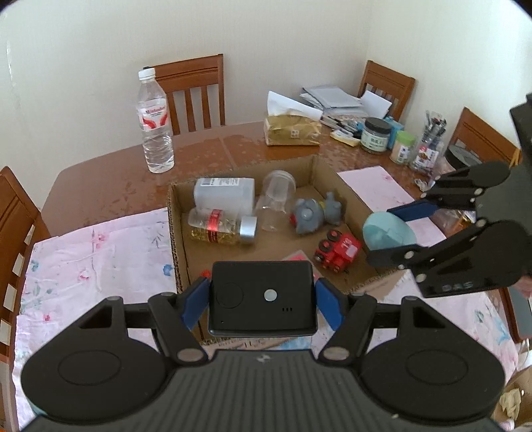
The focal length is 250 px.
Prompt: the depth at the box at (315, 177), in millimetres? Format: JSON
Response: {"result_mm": 425}

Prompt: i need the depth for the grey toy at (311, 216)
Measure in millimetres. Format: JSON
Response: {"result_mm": 334}

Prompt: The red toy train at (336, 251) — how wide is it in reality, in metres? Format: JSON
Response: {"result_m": 0.047}

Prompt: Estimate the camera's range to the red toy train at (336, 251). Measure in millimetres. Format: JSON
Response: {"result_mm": 298}

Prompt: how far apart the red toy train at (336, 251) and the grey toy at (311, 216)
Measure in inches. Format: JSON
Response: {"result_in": 2.5}

